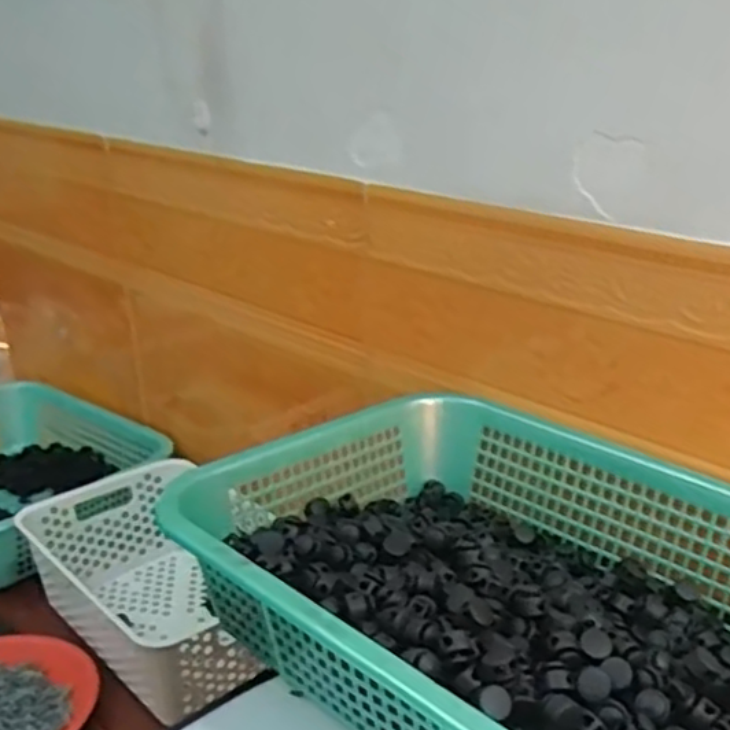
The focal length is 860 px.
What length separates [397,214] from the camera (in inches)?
30.00

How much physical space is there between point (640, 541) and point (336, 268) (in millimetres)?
381

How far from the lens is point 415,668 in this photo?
40.3cm

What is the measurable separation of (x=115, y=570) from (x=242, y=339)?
18.49 inches

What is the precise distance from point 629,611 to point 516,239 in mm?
286

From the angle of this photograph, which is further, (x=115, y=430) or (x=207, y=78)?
(x=115, y=430)

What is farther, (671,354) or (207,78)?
(207,78)

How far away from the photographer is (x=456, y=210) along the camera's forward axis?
69.3 cm

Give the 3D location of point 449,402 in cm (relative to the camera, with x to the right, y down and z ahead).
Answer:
(7.0, 3.1, 70.5)

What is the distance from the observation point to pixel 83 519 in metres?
1.004

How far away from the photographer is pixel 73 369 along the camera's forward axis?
1497 mm

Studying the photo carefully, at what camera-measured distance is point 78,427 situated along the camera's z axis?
1.284 meters

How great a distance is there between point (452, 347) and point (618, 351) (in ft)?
0.546

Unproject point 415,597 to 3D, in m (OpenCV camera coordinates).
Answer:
(0.028, 0.130, 0.473)

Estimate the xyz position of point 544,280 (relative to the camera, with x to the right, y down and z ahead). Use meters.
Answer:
(0.134, -0.063, 0.644)

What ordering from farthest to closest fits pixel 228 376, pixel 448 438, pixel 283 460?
1. pixel 228 376
2. pixel 448 438
3. pixel 283 460

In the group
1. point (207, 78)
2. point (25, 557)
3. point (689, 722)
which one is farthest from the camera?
point (25, 557)

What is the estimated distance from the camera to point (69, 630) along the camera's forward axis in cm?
95.6

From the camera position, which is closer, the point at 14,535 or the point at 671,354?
the point at 671,354

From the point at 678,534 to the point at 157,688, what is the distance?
1.603 feet

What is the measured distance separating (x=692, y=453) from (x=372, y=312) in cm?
33.0

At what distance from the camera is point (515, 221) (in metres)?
0.653

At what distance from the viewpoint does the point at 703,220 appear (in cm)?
76.2
